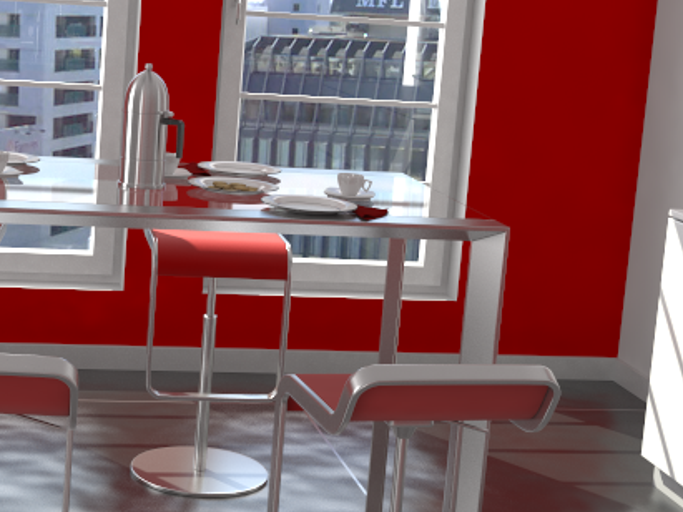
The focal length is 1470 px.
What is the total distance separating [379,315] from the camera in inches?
225

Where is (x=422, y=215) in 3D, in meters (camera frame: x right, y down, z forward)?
(0.18, -0.09, 3.34)

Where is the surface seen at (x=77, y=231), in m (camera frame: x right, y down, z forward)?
(-0.99, -0.09, 5.48)

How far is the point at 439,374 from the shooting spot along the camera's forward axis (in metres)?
2.61

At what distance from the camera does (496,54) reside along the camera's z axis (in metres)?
5.63

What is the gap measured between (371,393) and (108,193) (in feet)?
3.09

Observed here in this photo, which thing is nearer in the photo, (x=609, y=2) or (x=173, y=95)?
(x=173, y=95)

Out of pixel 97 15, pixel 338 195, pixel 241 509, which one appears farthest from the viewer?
pixel 97 15

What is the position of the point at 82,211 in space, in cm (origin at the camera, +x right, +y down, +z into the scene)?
(-54, -9, 302)

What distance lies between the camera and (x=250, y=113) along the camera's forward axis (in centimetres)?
556

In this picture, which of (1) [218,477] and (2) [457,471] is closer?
(2) [457,471]

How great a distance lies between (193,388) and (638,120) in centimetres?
202

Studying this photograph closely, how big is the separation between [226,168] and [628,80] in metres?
2.47

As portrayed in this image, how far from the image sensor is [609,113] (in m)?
5.79

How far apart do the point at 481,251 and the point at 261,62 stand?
2397 millimetres

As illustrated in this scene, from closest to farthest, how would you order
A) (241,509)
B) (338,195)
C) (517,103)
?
(338,195), (241,509), (517,103)

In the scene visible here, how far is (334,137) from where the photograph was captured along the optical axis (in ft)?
18.6

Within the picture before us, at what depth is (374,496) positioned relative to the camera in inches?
161

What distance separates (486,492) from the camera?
4565 mm

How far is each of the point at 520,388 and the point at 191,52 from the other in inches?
115

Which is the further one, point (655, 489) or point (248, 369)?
point (248, 369)

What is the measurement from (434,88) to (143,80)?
8.30 feet

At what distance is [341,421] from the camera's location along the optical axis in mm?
2621
